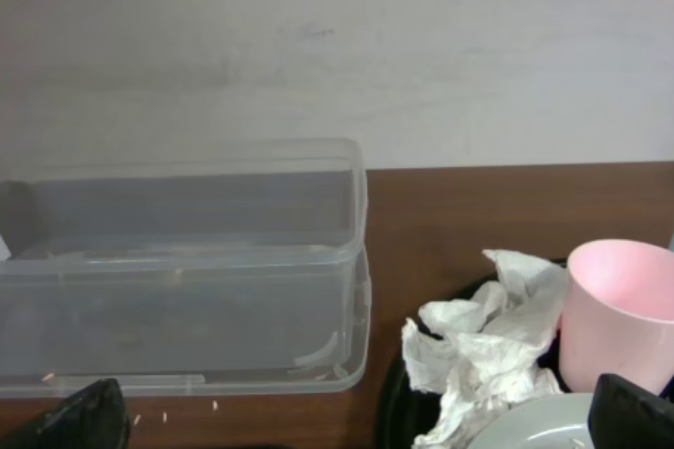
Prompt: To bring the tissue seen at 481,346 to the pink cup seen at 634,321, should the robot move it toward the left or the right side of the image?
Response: Right.

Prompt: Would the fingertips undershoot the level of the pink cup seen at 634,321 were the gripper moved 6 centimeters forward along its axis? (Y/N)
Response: Y.

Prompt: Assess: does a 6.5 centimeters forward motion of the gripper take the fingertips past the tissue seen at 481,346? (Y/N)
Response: N.

